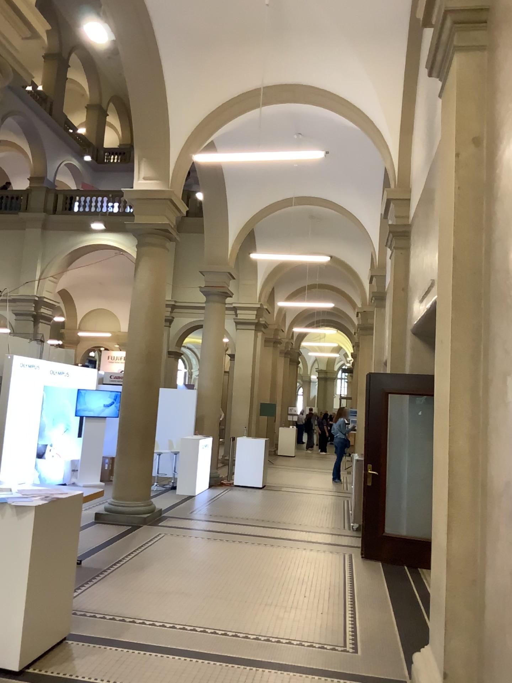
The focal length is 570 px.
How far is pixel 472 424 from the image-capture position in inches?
126

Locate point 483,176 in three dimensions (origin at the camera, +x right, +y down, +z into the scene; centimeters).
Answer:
(133, -97, 335)

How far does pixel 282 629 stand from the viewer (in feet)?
13.9

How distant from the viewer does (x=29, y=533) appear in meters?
3.49

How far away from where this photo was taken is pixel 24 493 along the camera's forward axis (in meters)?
3.75

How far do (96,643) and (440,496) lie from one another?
8.34ft

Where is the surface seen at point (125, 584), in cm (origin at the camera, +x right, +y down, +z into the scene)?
(-115, 213, 493)

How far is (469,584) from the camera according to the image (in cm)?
302

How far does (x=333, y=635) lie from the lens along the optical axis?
4.17 m

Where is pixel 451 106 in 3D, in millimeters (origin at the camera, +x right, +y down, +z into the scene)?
(1164, -1400, 3410)

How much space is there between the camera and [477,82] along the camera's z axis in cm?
339

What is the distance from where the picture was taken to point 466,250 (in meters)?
3.33

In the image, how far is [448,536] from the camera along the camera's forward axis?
3174 mm

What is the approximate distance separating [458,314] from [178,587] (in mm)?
3400
